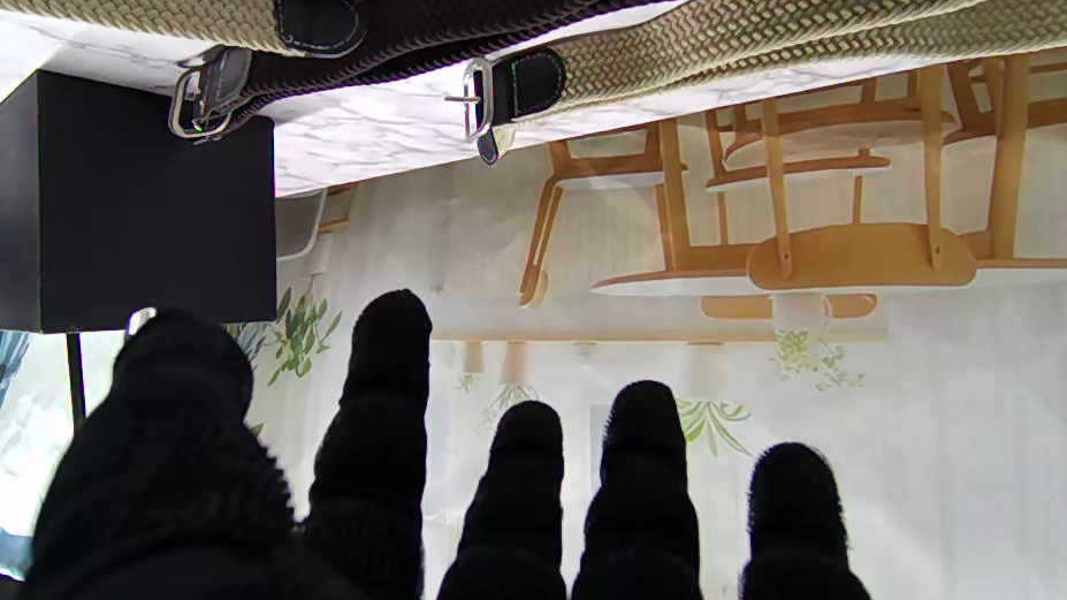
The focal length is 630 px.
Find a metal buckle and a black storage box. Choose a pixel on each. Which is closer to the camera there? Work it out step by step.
Metal buckle: pixel (207, 86), depth ~ 32.4 cm
Black storage box: pixel (126, 210), depth ~ 37.4 cm
Compare the depths: 32.4 < 37.4
Closer: metal buckle
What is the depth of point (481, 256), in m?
0.76
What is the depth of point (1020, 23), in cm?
24.9
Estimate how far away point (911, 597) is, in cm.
51.3
